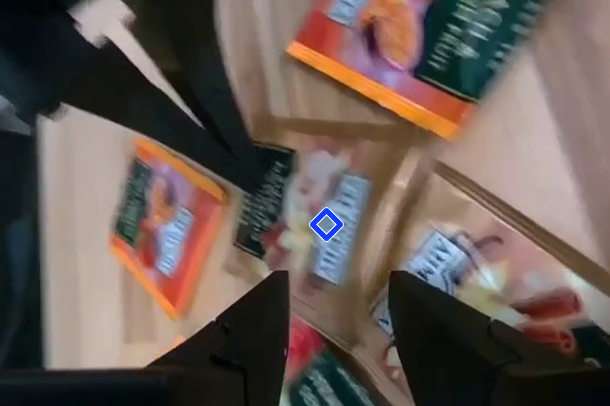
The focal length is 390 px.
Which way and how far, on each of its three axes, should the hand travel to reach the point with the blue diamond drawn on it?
5 millimeters left / 6 millimeters up / 29 millimeters forward
